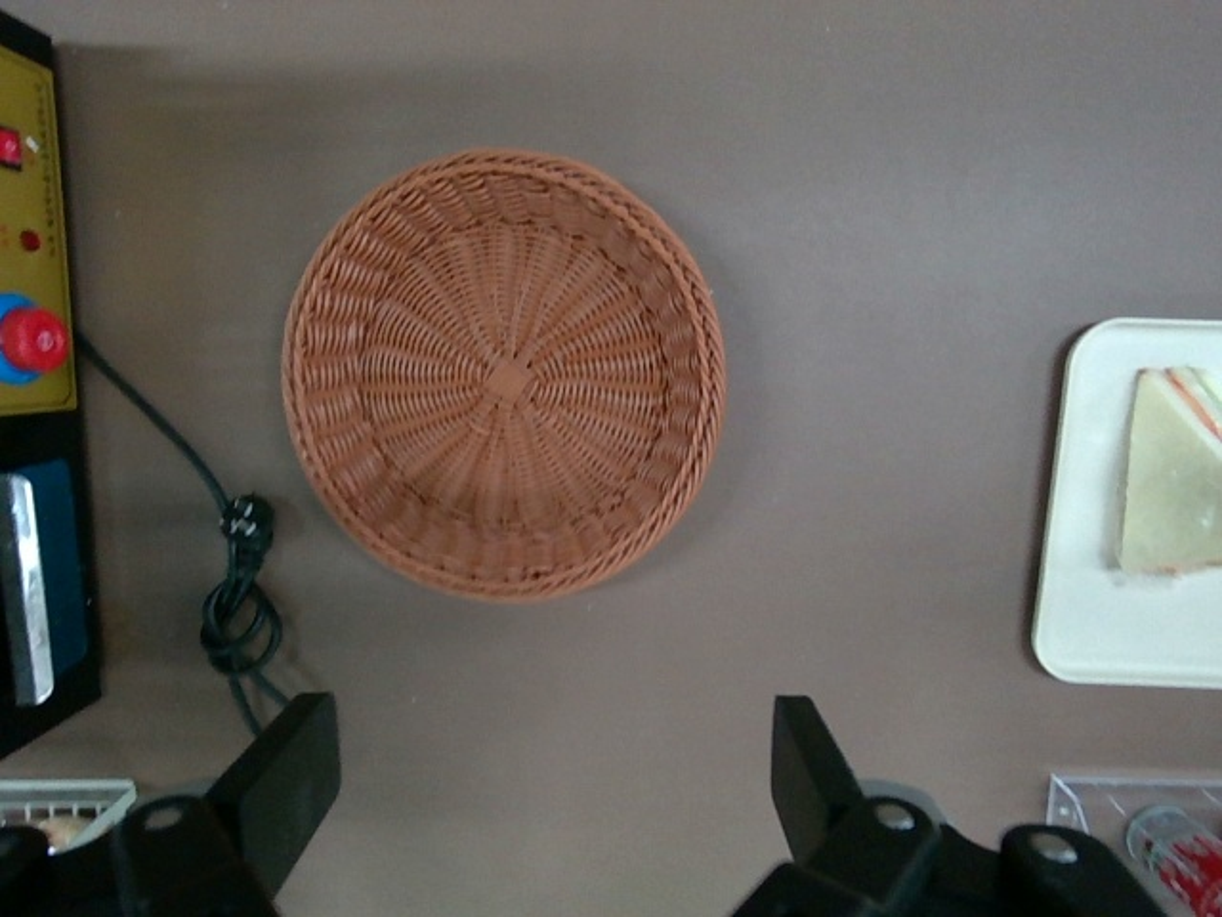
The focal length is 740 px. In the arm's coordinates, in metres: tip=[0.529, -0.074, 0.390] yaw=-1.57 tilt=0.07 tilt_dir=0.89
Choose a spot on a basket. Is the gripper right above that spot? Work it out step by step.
Basket: pixel (506, 358)
Spot straight below the gripper: (623, 477)
Gap right in the image ≈ -0.082 m
Gap up in the image ≈ 0.086 m
Image right, in the arm's axes = (cos(yaw), sin(yaw)) = (cos(-1.57), sin(-1.57)) = (0.001, -1.000)
Image up, in the arm's axes = (-sin(yaw), cos(yaw)) = (1.000, 0.001)
Move = gap right × image right + gap up × image up = -0.082 × (0.001, -1.000) + 0.086 × (1.000, 0.001) = (0.086, 0.082) m
Target = tip + move = (0.529, -0.074) + (0.086, 0.082) = (0.615, 0.008) m
Distance to move = √(0.086² + 0.082²) = 0.119 m
Lined up (within 0.02 m)? 0.119 ≥ 0.02, so no
